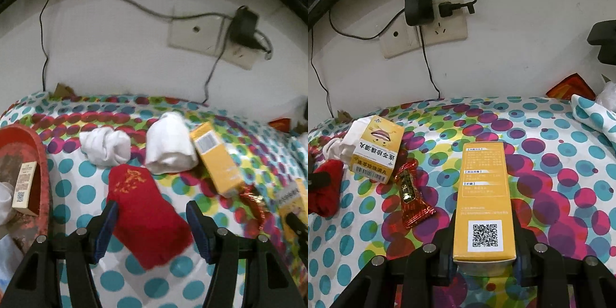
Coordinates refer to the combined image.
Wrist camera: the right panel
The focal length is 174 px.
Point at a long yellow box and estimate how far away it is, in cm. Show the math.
Position in the image: (485, 199)
Opposite edges: (456, 209), (511, 209)
Span in the image = 511 − 456 = 55 px
Actual span ≈ 2.9 cm
Distance = focal length × actual span / span in the image = 174 × 2.9 / 55 = 9.2 cm
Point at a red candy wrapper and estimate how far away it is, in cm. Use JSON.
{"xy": [413, 198], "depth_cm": 13.6}
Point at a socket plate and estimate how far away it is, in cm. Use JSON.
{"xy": [426, 36], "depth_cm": 16.9}
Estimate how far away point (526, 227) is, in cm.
12.0
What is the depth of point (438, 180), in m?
0.158
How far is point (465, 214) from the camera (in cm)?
8.6
